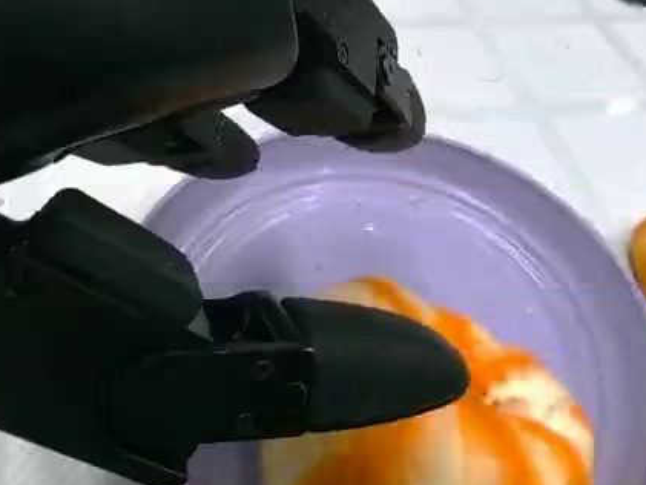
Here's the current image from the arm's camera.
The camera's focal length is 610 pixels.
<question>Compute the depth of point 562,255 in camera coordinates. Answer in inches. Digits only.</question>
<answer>9.9</answer>
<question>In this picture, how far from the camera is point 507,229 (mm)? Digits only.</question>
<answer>264</answer>
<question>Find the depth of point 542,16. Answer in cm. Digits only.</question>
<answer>41.1</answer>
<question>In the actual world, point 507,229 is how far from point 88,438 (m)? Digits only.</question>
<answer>0.211</answer>
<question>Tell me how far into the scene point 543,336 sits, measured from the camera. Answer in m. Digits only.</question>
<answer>0.236</answer>
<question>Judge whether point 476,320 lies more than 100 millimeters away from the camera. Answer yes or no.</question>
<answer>Yes</answer>
